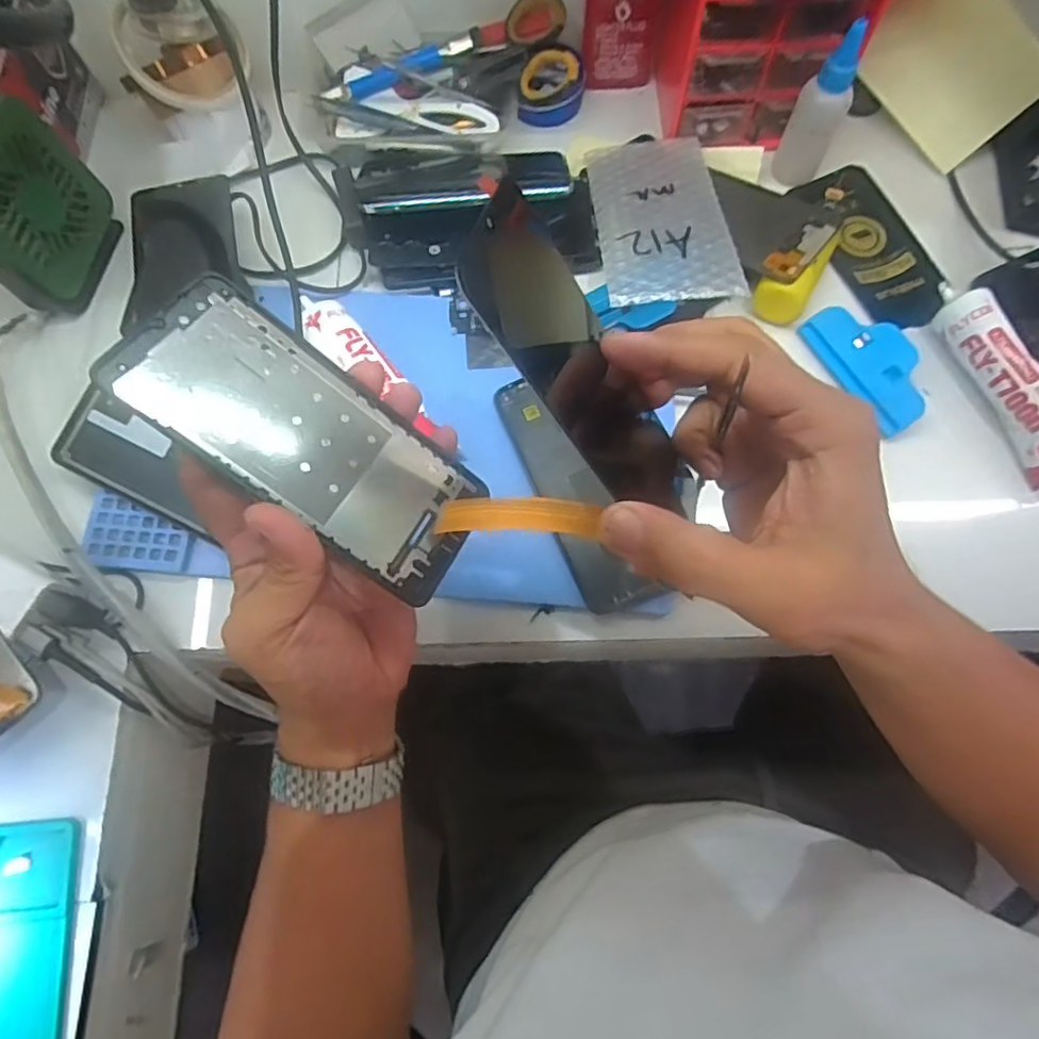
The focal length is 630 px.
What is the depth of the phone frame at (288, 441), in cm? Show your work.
Opposite edges: (147, 322), (457, 555)
Actual size ≈ 17.3 cm
Size in the image = √((457 − 147)² + (555 − 322)²) = 388 px
Distance from the camera = focal length × actual size / size in the image = 630 × 17.3 / 388 = 28.1 cm
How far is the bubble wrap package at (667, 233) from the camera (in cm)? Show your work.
Opposite edges: (654, 141), (681, 302)
Actual size ≈ 11.7 cm
Size in the image = √((681 − 654)² + (302 − 141)²) = 163 px
Distance from the camera = focal length × actual size / size in the image = 630 × 11.7 / 163 = 45.2 cm
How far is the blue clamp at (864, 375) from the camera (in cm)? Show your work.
Opposite edges: (825, 308), (920, 419)
Actual size ≈ 10.2 cm
Size in the image = √((920 − 825)² + (419 − 308)²) = 146 px
Distance from the camera = focal length × actual size / size in the image = 630 × 10.2 / 146 = 44.0 cm
